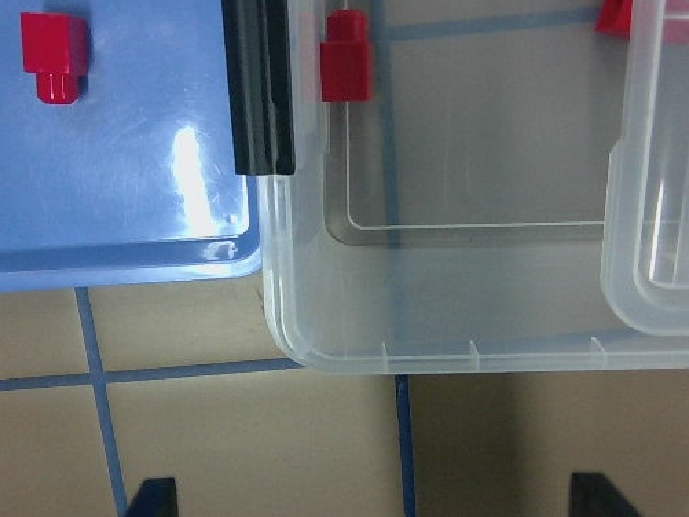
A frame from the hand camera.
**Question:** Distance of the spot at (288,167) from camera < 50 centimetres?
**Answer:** Yes

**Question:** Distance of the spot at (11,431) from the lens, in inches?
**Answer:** The camera is 20 inches from the spot at (11,431).

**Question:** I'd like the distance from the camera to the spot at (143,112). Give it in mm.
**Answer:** The depth is 441 millimetres.

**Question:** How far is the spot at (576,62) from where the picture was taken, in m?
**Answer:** Maybe 0.44 metres.

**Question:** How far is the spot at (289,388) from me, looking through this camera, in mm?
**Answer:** Estimated at 499 millimetres.

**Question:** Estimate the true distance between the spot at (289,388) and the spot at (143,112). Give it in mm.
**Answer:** Somewhere around 234 millimetres.

